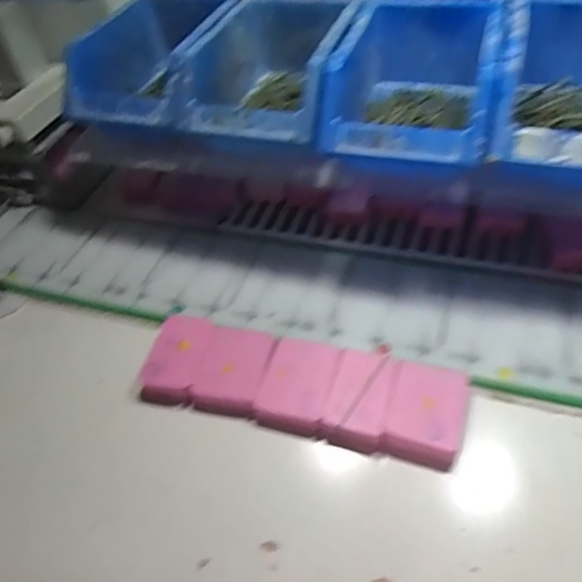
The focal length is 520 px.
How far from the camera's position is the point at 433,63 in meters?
0.488

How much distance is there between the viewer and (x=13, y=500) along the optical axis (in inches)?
17.61

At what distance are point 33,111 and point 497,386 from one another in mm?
539

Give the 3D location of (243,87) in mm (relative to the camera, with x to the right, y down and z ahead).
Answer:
(-46, -200, 511)

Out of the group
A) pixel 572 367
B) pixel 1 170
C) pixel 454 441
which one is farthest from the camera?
pixel 1 170

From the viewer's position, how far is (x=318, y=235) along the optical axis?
54.0 centimetres

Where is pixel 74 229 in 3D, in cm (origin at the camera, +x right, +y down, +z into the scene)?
(-23.3, -6.6, 56.2)

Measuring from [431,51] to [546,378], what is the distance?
310mm

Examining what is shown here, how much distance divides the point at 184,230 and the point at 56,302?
0.475 feet

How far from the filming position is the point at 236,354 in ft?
1.396

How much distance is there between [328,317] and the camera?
455mm

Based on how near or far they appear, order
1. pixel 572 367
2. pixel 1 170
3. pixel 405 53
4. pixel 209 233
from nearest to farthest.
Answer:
pixel 572 367 < pixel 405 53 < pixel 209 233 < pixel 1 170

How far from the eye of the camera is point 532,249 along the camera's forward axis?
48.7 cm

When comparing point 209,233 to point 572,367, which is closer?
point 572,367

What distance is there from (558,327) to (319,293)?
0.660 feet

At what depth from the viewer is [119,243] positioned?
0.545 meters

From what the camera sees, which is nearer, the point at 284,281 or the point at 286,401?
the point at 286,401

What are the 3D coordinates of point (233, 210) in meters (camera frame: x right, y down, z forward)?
(-0.063, -0.089, 0.574)

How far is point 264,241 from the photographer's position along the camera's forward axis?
0.541 meters

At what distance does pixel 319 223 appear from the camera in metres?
0.547

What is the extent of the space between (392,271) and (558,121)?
0.600ft

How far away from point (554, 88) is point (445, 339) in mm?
236
